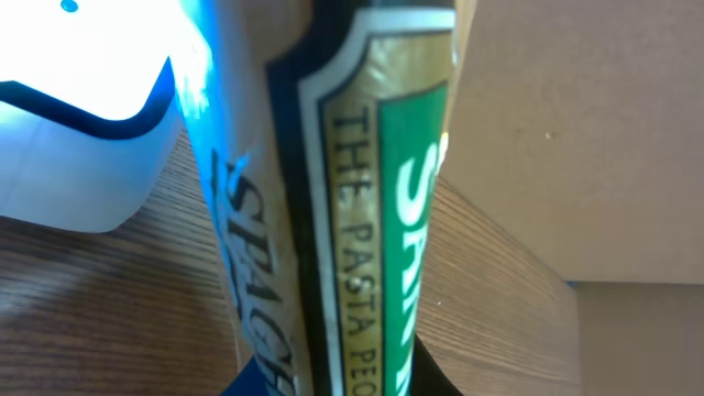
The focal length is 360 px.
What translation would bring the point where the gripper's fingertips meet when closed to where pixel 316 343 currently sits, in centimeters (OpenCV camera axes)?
(-0.5, -1.1, -3.8)

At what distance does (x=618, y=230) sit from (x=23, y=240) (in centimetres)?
52.4

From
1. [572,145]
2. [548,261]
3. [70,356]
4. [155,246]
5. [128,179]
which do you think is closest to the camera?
[128,179]

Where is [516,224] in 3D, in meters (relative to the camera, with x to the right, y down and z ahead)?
(0.211, 0.036, 0.447)

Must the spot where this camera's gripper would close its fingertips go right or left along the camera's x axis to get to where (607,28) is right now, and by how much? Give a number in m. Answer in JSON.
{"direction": "right", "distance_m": 0.147}

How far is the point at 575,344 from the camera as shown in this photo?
1.949 ft

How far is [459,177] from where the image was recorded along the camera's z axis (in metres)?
0.37

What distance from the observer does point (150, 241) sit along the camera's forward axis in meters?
0.17

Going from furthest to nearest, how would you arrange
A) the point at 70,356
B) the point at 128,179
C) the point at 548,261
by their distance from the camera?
the point at 548,261
the point at 70,356
the point at 128,179

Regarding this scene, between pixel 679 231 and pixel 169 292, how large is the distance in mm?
498

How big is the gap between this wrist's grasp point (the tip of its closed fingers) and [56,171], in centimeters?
9.9

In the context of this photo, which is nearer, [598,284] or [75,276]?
[75,276]

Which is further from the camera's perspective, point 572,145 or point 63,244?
point 572,145

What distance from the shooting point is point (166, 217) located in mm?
177

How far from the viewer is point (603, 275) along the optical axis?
553 mm

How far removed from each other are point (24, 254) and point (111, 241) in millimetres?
29

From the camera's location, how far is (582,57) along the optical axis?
22.0 cm

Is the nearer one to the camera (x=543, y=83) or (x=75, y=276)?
(x=75, y=276)

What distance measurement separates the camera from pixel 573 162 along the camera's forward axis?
0.32 m

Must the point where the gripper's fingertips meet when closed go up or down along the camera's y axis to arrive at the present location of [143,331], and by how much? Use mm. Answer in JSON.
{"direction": "down", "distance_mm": 27}

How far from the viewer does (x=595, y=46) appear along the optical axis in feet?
0.69

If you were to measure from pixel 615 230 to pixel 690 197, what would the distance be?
0.10 m

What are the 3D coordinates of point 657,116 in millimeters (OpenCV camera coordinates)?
(218, -57, 250)

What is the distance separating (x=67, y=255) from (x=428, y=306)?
0.874ft

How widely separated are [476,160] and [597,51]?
14.0cm

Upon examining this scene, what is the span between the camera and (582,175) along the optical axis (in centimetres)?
33.1

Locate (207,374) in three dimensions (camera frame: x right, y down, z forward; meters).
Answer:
(-0.072, 0.090, 0.179)
